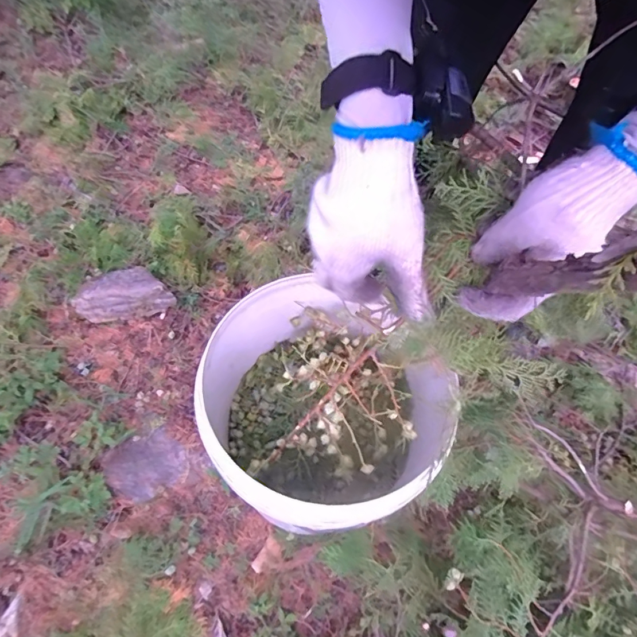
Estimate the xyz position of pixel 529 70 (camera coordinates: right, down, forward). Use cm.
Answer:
(64.6, -76.0, 132.2)

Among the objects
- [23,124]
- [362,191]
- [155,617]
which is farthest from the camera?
[23,124]

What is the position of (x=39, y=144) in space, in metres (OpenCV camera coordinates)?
(-0.768, -0.479, 1.186)

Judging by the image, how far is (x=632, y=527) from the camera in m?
0.574

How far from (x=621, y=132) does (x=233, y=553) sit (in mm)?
751

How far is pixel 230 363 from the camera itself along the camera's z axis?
1.971 feet

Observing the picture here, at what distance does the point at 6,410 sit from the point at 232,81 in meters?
1.080

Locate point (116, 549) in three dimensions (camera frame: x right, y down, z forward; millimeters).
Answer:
(-322, 368, 688)

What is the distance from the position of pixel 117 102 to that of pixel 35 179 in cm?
34.9

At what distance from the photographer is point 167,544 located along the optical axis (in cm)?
69.7

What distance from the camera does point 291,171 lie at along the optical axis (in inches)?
46.64

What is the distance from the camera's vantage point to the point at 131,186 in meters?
1.133

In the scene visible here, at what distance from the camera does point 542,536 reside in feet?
1.967

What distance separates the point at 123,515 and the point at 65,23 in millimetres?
1568

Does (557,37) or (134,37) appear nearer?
(557,37)

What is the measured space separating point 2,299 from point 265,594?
0.805m

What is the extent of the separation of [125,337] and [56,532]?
0.367m

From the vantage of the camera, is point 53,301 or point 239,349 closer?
point 239,349

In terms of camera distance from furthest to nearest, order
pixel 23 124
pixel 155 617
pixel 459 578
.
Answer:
pixel 23 124, pixel 155 617, pixel 459 578

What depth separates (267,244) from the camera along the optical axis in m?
1.027

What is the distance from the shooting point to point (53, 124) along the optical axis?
1208 mm

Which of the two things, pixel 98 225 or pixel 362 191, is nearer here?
pixel 362 191

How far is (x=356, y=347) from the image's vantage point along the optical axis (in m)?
0.622
